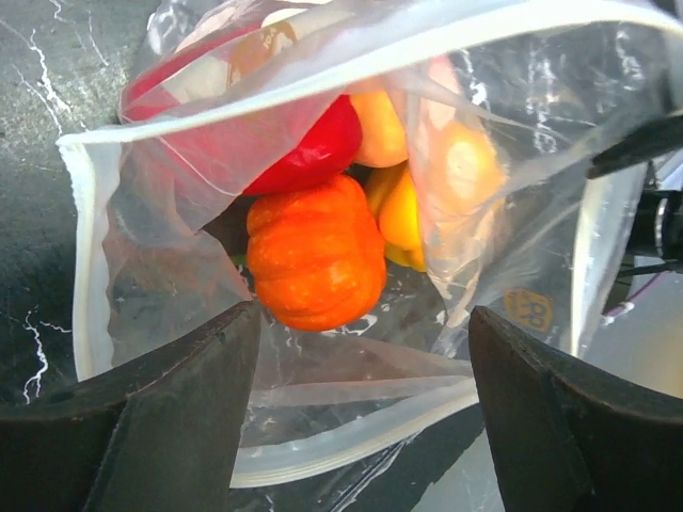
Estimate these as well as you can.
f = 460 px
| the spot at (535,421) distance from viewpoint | 8.9 cm |
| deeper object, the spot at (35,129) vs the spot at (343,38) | The spot at (35,129) |
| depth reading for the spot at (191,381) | 9.6 cm |
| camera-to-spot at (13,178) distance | 20.9 cm |
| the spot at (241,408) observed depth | 13.2 cm |
